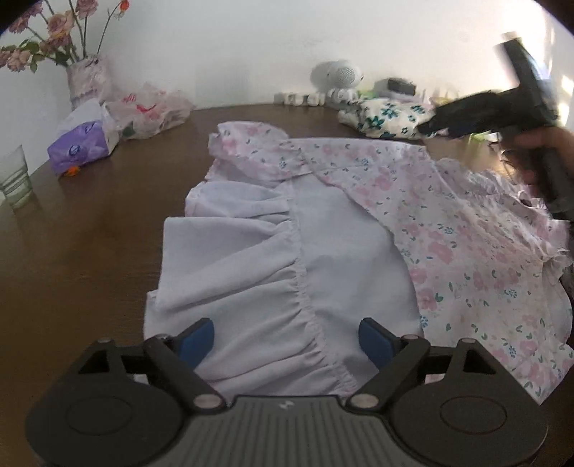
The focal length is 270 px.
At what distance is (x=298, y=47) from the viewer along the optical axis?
537mm

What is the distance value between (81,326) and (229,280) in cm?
14.1

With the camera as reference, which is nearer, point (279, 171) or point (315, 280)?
point (315, 280)

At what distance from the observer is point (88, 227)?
266 mm

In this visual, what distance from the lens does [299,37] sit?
51.8 centimetres

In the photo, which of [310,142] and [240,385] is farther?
[310,142]

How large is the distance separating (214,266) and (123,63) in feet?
2.46

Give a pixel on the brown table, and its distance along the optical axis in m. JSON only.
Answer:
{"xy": [89, 233], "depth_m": 0.257}

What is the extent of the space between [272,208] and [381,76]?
25.09 inches

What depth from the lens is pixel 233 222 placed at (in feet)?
0.75

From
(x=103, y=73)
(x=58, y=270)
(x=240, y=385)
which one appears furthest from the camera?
(x=103, y=73)

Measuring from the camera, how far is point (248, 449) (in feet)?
0.14

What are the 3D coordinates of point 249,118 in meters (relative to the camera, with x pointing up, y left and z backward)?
(0.308, 0.081, -0.528)

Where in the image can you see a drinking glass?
(14, 176)

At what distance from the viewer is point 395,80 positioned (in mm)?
561

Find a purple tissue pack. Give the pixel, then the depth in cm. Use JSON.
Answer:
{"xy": [80, 147], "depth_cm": 38.2}

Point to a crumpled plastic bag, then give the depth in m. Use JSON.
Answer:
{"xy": [150, 114], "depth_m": 0.479}

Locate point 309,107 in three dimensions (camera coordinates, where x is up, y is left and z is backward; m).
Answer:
(0.380, -0.059, -0.597)

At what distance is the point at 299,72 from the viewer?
0.59m

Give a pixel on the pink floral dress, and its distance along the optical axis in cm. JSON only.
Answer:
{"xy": [413, 201], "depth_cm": 27.0}

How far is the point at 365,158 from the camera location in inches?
12.38

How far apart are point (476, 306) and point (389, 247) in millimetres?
95
